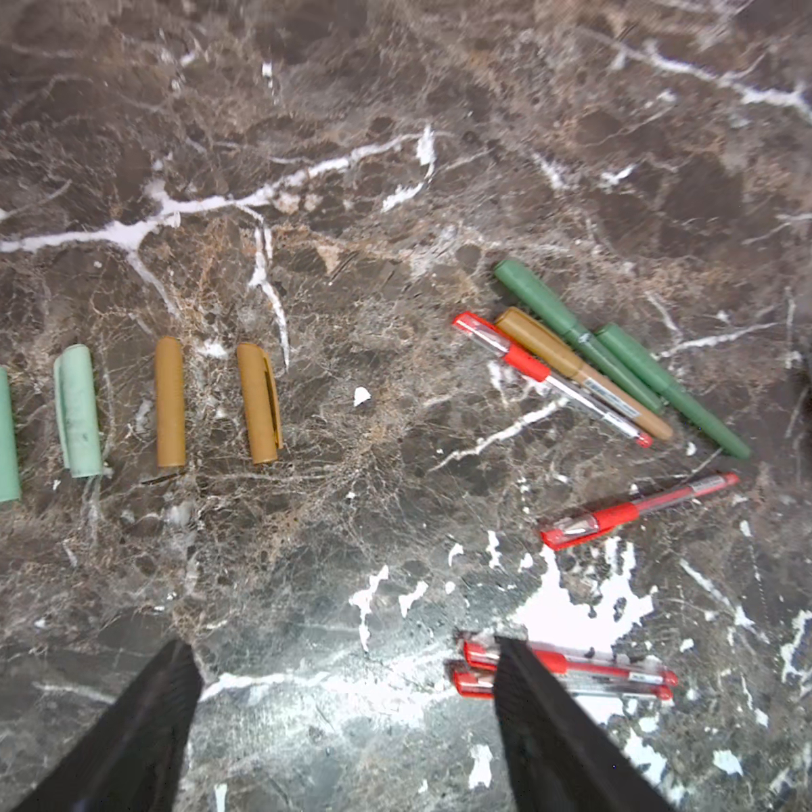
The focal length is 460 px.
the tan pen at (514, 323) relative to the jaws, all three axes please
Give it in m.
Right 0.10m, up 0.01m and forward 0.19m.

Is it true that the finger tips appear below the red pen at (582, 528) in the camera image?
Yes.

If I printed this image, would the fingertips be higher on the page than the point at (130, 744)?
Yes.

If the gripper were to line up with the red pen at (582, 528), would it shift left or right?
Right.

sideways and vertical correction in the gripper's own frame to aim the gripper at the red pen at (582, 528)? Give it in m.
Right 0.14m and down 0.10m.

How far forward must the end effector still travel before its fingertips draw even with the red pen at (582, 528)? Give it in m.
Around 0.15m.

